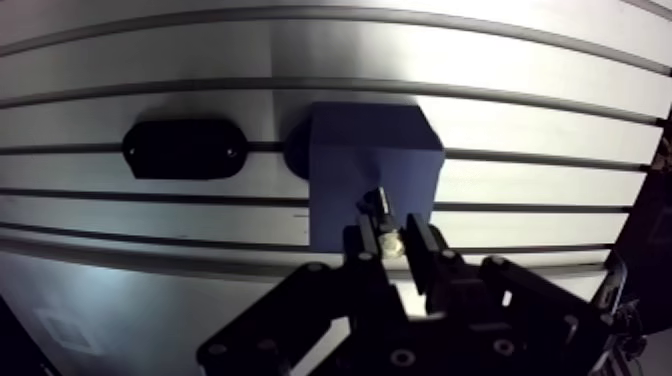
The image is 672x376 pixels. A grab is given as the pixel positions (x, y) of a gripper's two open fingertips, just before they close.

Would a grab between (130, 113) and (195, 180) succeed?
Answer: No

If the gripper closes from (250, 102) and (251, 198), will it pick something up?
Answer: No

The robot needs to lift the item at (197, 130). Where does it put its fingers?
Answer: [[174, 98], [190, 191]]

